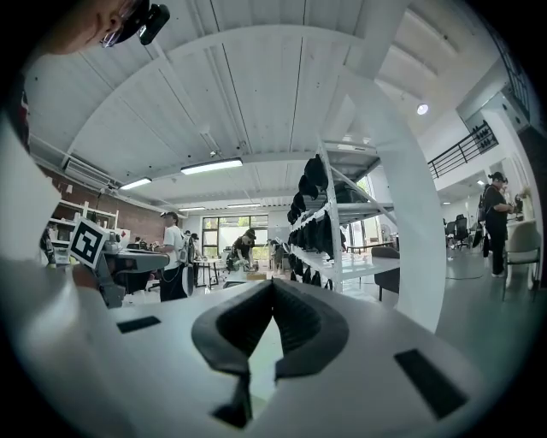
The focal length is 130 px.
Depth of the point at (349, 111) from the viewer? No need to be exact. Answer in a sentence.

I'd say 114 centimetres.

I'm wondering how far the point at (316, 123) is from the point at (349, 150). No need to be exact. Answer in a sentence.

The distance is about 121 centimetres.

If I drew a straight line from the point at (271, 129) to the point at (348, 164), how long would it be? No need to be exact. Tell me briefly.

136 centimetres or so.

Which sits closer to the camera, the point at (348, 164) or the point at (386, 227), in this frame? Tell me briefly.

Looks like the point at (348, 164).

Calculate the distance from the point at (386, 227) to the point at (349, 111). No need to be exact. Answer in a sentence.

My estimate is 640 centimetres.

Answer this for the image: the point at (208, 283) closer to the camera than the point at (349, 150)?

No

